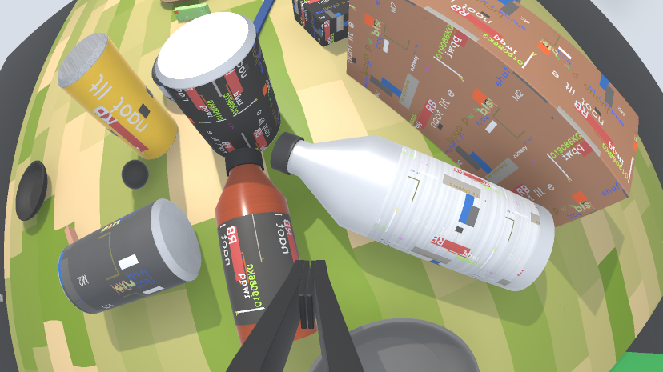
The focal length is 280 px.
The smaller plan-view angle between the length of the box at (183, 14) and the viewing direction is 80°.
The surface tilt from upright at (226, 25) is 90°.
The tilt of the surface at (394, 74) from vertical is 0°.
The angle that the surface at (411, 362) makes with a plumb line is 90°.
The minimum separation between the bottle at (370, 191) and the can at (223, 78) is 23 millimetres.
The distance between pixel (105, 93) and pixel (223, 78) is 101 millimetres.
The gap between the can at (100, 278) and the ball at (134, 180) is 40 millimetres.
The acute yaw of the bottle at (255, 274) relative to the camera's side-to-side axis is 75°.
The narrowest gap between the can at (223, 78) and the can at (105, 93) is 36 millimetres.
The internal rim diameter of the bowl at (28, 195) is 78 millimetres.
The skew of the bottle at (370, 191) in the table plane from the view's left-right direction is 23°.
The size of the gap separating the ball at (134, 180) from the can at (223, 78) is 68 millimetres.
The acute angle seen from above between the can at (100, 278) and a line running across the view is 24°.
